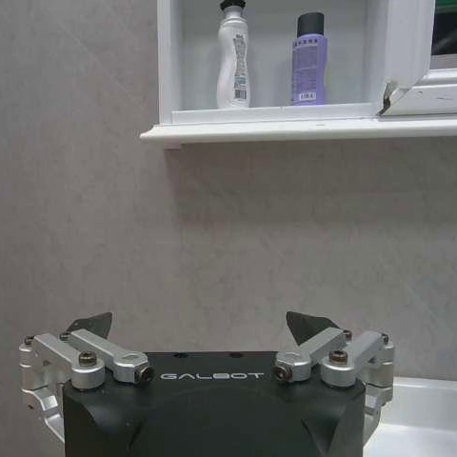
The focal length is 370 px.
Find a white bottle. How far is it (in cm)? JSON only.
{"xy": [233, 57], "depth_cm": 48.8}
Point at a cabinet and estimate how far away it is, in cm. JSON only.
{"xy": [274, 129], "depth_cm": 44.8}
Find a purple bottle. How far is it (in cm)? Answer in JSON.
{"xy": [309, 59], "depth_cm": 47.1}
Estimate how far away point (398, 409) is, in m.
0.555
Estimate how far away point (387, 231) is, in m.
0.549
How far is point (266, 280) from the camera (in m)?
0.596
